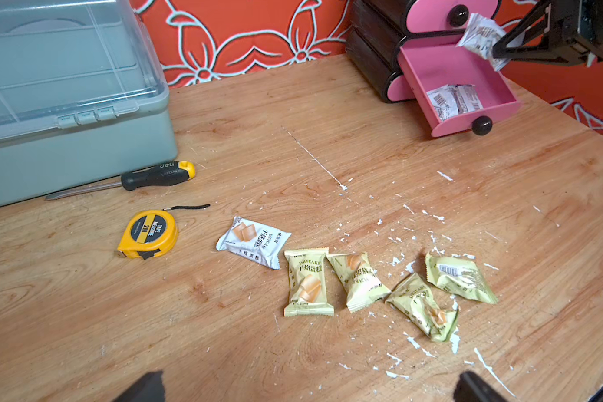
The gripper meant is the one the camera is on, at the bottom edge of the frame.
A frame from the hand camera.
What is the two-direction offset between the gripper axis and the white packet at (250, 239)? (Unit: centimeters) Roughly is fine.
left: 7, down: 9
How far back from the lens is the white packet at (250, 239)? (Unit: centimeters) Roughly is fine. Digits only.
36
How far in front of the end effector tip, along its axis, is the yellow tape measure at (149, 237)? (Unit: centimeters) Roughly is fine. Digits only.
24
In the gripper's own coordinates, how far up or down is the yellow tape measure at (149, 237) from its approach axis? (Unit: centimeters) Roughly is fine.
down: 9
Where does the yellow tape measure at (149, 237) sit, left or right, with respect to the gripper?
left
